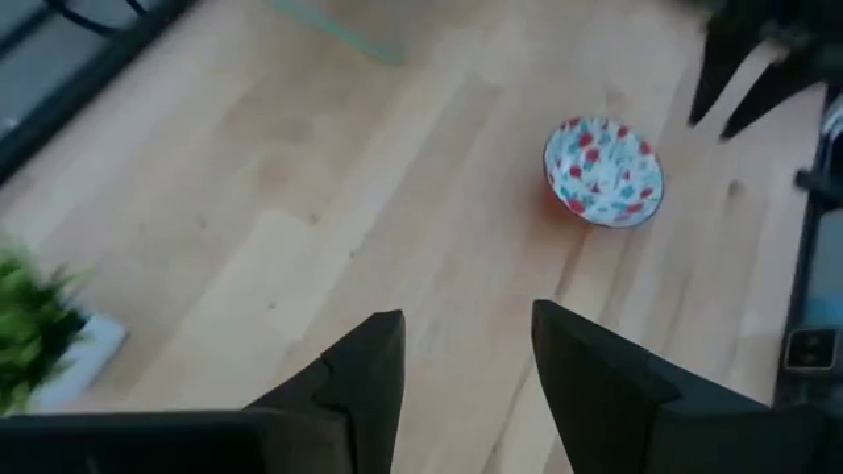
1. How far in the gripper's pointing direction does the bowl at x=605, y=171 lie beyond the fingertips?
about 13.3 inches
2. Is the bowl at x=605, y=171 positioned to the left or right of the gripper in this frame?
right
